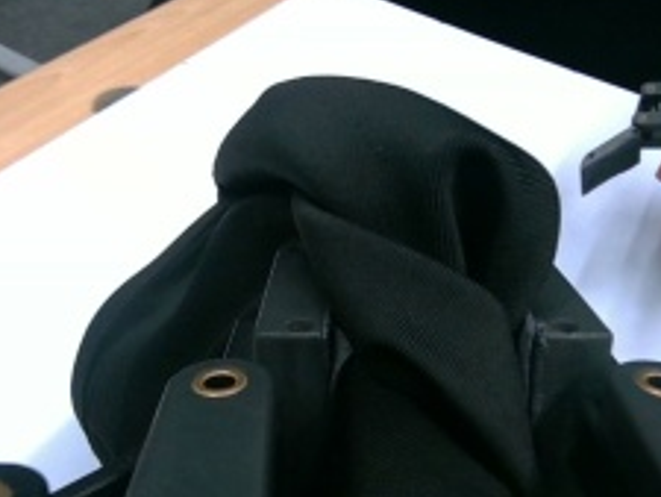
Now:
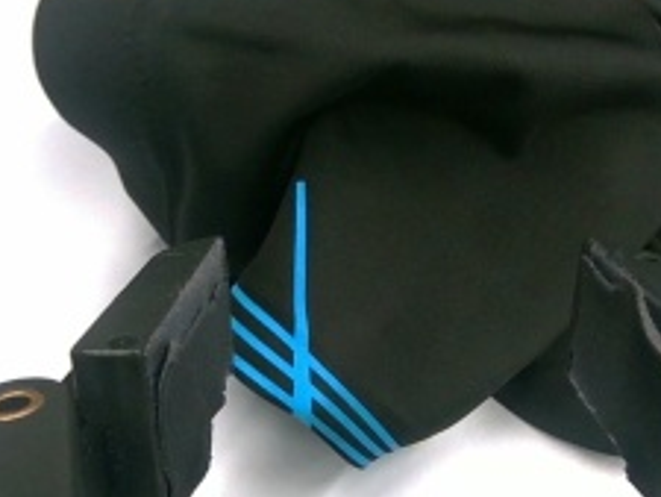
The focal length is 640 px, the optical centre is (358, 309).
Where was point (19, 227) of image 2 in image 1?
hidden
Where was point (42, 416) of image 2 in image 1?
on the gripper
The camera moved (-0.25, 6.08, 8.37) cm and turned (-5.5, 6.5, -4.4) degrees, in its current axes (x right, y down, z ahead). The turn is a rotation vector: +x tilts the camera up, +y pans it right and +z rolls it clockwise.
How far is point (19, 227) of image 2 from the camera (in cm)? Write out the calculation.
In image 1: hidden, so can't triangulate
Depth by eye ≈ 19.3 cm
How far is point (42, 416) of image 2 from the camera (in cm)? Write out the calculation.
In image 1: it moves with the camera, so can't triangulate
Depth by eye ≈ 7.1 cm
